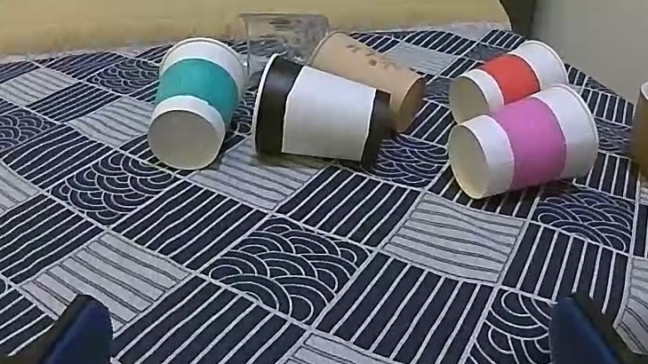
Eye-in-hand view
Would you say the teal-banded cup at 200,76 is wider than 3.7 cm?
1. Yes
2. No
1
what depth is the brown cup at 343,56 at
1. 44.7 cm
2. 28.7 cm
1
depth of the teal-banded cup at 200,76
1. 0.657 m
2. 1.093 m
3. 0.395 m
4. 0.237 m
3
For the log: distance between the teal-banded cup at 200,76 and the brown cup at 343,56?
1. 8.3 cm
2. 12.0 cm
2
